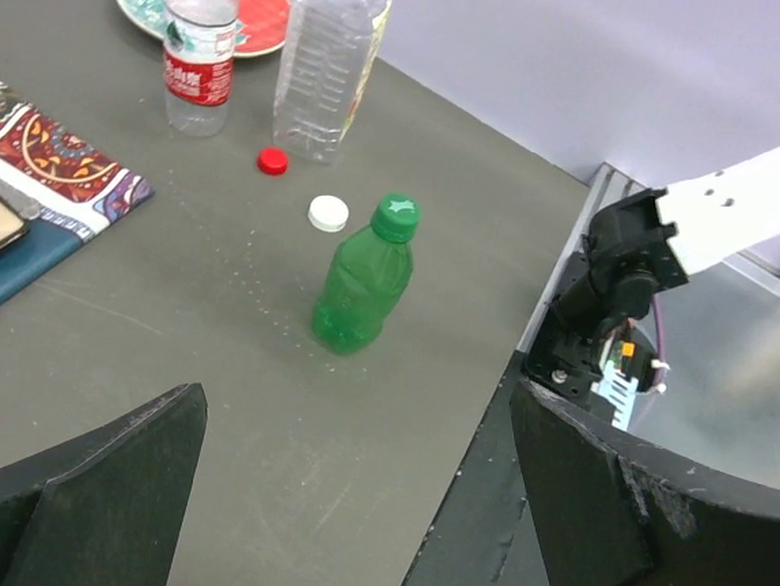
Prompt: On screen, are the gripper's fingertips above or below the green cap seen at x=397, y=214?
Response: below

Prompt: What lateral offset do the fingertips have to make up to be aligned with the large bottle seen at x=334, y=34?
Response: left: 21 mm

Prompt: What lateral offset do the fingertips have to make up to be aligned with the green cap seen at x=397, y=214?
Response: right: 27 mm

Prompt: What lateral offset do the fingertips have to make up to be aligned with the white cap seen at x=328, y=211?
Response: left: 29 mm

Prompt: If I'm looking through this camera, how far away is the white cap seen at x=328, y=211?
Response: 544 mm

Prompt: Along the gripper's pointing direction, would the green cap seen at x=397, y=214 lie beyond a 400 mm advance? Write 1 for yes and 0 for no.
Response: 0

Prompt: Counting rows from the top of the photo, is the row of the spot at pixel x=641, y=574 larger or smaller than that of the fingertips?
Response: larger

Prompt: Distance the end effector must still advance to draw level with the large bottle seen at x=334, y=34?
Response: 430 mm

